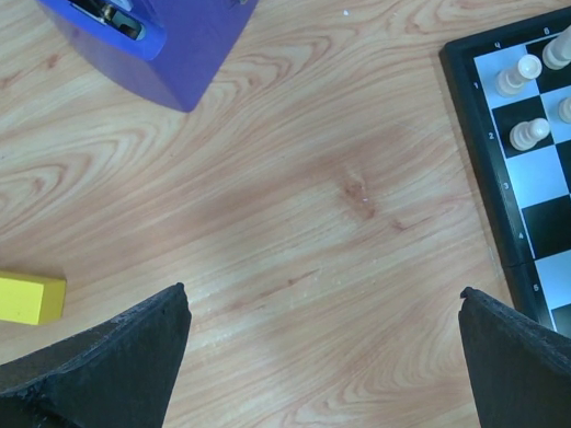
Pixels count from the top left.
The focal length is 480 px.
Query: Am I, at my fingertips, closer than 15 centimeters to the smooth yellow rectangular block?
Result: No.
